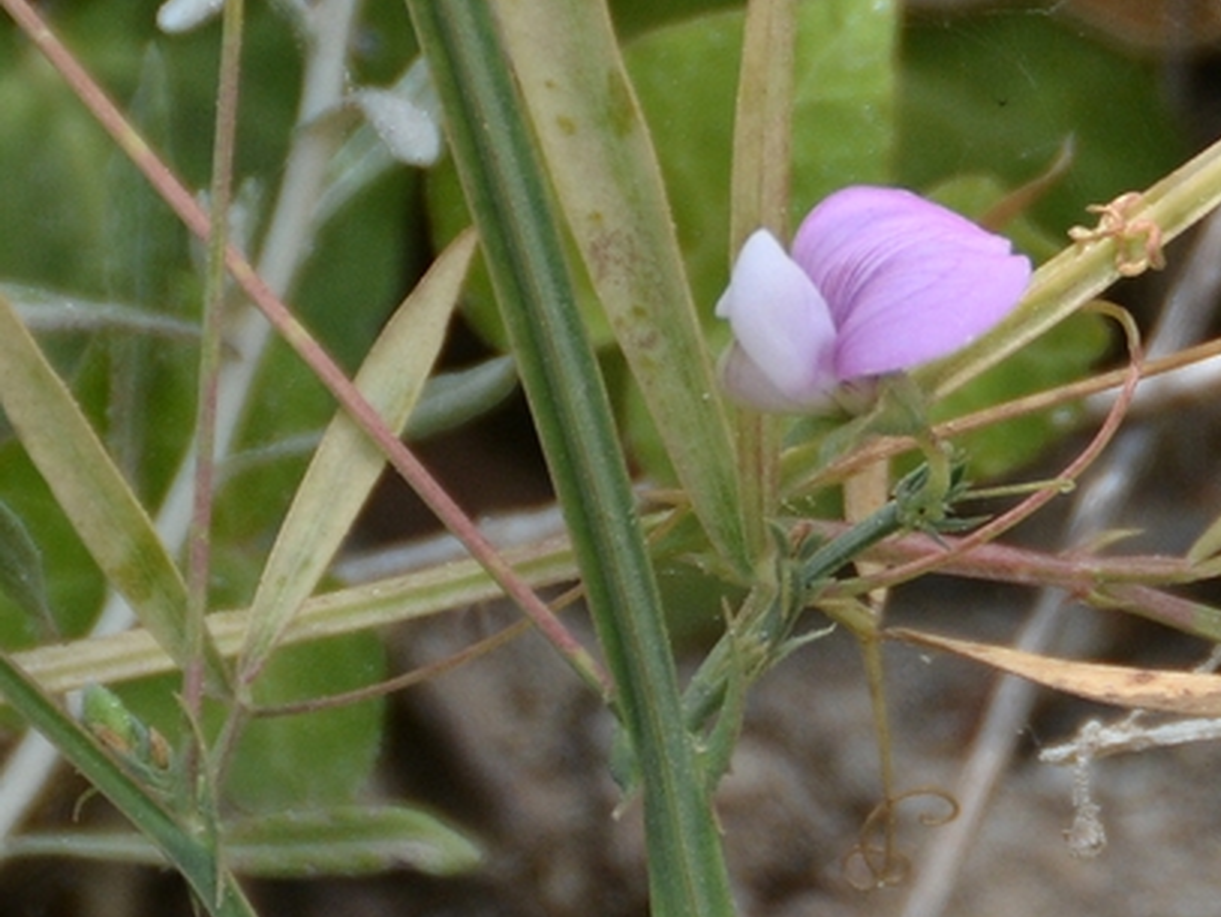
Query: Is the narrow grass blade at (x=353, y=458) nearer the camera than pixel (x=1027, y=64), or is it the reverse?
Result: the narrow grass blade at (x=353, y=458)
Query: Which is at a greater distance from the camera, the pea-like flower at (x=861, y=299) or pixel (x=1108, y=482)?
Result: pixel (x=1108, y=482)
Query: I need the actual distance from the pea-like flower at (x=861, y=299) to the narrow grass blade at (x=353, y=458), not the on-screen one.
Result: 0.035 m
Query: What depth would a depth sensor at the camera report for pixel (x=873, y=248)?
Result: 0.130 m
Query: How far is pixel (x=1027, y=64) to pixel (x=1108, y=482)?
Result: 0.034 m
Query: Along the viewing direction, how far away is pixel (x=657, y=344)?
Result: 0.130 m
